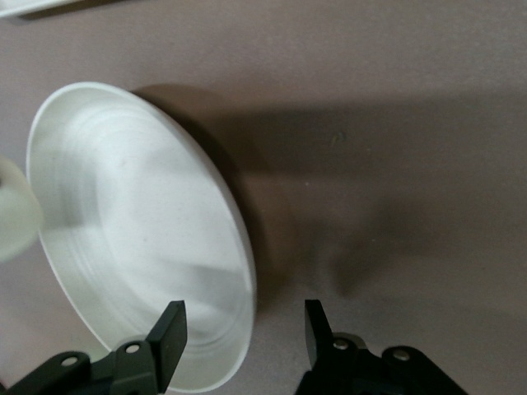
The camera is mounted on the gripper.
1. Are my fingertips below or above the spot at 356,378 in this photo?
above
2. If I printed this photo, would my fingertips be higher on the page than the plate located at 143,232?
no
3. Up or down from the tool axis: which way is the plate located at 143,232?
up
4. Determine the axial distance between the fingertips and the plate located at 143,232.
about 5.7 cm
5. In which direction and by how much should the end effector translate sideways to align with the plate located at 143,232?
left 7.2 cm
